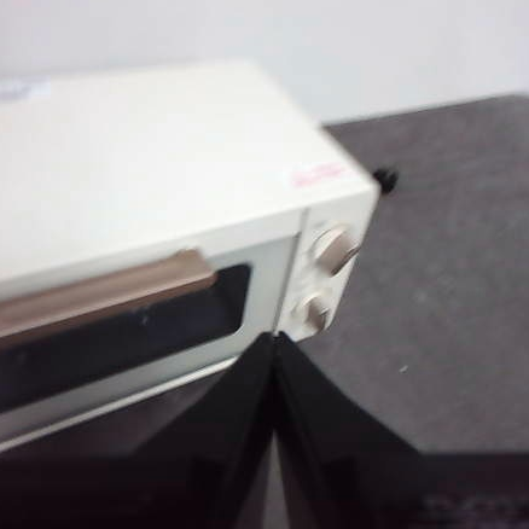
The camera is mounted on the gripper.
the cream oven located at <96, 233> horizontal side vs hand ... left
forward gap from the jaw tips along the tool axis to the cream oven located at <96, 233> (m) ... 0.199
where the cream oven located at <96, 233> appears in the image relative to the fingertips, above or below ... above
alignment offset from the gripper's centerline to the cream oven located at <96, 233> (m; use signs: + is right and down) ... (-0.105, 0.039)
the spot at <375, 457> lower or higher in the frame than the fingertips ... lower
